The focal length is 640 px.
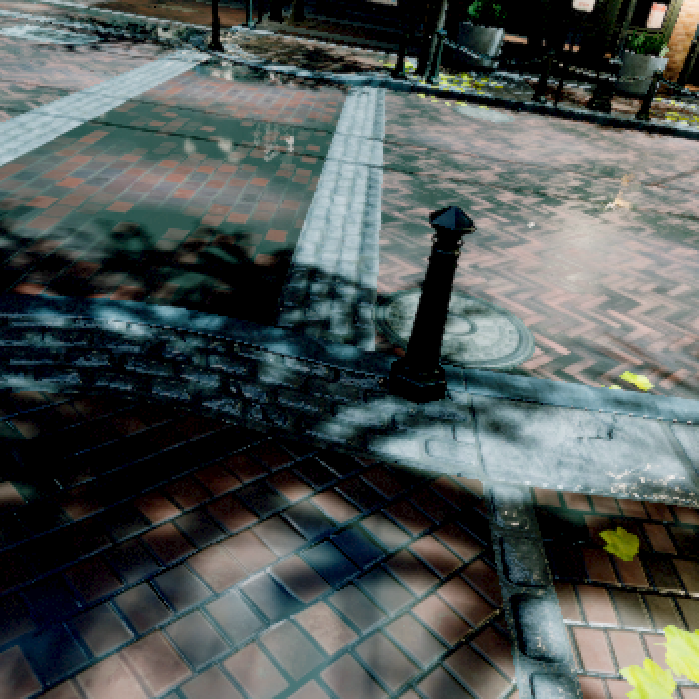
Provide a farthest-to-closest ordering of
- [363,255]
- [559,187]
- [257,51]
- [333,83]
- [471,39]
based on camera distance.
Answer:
[471,39] → [257,51] → [333,83] → [559,187] → [363,255]

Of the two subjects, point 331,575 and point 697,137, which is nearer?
point 331,575

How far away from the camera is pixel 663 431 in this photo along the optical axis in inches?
121

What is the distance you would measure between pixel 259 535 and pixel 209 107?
7527 mm

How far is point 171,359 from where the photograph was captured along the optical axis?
3250 millimetres

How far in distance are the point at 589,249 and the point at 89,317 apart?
14.1 feet

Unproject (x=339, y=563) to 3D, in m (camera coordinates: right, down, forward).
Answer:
(-0.03, 0.74, 2.12)

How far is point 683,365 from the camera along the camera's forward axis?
4041 millimetres

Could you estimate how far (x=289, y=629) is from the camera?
73.5 inches

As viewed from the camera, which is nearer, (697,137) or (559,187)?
(559,187)

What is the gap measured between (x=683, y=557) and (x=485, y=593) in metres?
0.87

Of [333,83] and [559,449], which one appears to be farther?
[333,83]

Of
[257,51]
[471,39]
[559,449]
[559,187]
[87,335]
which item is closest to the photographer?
[559,449]

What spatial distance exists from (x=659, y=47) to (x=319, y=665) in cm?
1639

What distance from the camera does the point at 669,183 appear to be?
864 cm

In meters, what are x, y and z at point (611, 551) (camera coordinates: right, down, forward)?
(0.98, 0.76, 2.29)

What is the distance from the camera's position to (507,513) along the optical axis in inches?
95.0

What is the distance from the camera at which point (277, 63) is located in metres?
12.5

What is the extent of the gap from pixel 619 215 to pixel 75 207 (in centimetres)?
530

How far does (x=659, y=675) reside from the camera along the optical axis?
72.6 inches

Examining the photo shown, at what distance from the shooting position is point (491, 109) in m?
11.8

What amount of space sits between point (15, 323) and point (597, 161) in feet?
26.9

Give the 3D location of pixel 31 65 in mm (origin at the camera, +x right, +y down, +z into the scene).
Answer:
(-4289, -3785, 9334)
